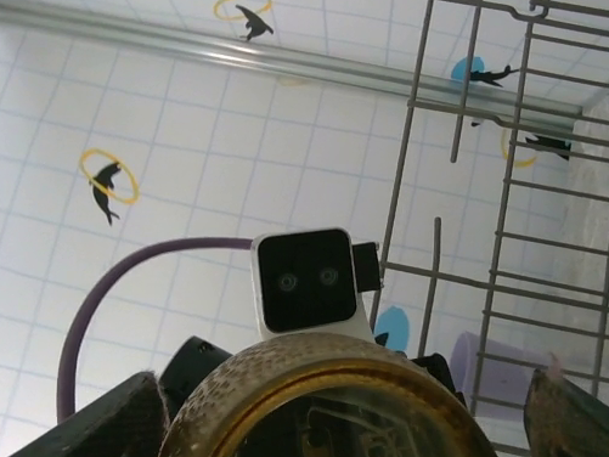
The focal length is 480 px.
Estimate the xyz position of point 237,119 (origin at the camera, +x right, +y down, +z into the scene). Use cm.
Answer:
(-10.3, -17.0, 74.8)

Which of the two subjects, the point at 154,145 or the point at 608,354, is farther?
the point at 154,145

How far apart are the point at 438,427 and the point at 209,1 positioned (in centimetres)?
69.6

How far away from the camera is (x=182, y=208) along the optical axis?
2.407 feet

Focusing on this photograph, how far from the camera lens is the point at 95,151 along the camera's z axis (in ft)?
2.49

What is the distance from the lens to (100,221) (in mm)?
740

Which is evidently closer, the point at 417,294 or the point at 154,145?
the point at 417,294

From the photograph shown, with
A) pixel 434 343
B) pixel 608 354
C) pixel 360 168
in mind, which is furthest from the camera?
pixel 360 168

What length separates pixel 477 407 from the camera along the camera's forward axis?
0.47m

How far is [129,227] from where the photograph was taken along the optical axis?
2.413 ft

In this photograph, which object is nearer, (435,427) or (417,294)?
(435,427)

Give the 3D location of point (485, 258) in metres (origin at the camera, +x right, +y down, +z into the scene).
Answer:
(0.266, 0.044, 0.683)

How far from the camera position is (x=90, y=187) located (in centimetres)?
75.0

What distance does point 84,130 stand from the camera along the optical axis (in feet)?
2.51

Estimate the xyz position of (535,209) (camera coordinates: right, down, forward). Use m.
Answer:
(0.344, -0.028, 0.686)

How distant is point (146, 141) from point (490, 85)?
20.90 inches

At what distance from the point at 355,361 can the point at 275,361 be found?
1.4cm

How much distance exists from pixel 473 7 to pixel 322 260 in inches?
18.27

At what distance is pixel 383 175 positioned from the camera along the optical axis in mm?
716

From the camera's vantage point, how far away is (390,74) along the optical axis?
708 mm

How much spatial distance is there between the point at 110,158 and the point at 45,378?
0.34 metres

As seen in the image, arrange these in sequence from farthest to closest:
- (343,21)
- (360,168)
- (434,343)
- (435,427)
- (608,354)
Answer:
(360,168) > (434,343) > (343,21) > (608,354) > (435,427)

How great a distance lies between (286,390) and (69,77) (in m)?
0.84
